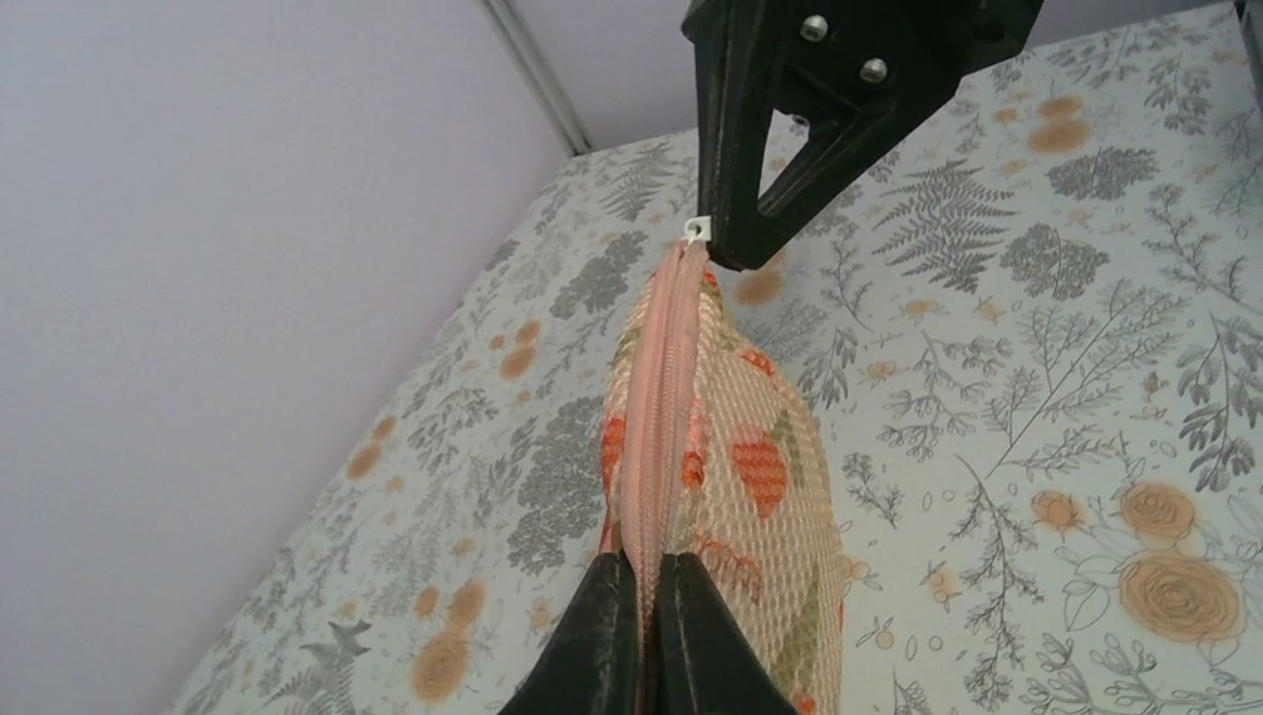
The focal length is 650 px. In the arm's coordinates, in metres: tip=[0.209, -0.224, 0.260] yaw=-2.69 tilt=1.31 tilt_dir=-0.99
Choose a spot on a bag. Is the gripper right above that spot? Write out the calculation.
Bag: pixel (751, 498)
Spot straight below the gripper: below the picture
Offset right in the picture ≈ 0.012 m
Offset up in the picture ≈ 0.027 m
Picture right, in the arm's axes = (cos(yaw), sin(yaw)) = (cos(-2.69), sin(-2.69)) = (-0.900, -0.436)
Picture up, in the arm's axes = (-sin(yaw), cos(yaw)) = (0.436, -0.900)
Move = offset right × picture right + offset up × picture up = 0.012 × (-0.900, -0.436) + 0.027 × (0.436, -0.900) = (0.001, -0.030) m
Target = tip + move = (0.209, -0.224) + (0.001, -0.030) = (0.210, -0.254) m
Distance to move = √(0.001² + (-0.030)²) = 0.030 m
Lined up (within 0.02 m)? 0.030 ≥ 0.02, so no
